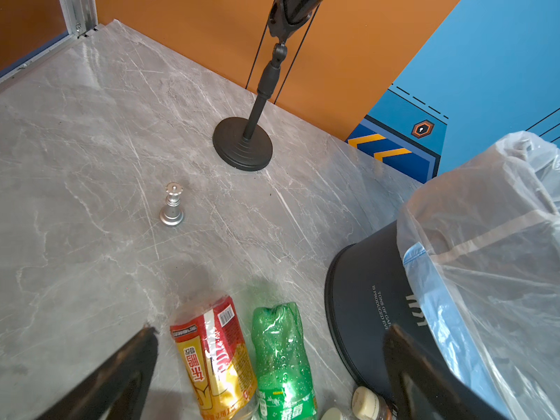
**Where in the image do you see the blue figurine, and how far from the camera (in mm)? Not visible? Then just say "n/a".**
n/a

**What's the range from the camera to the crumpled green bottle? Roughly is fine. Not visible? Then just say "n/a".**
Roughly 248 mm.

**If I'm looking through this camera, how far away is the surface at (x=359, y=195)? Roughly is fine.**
523 mm from the camera.

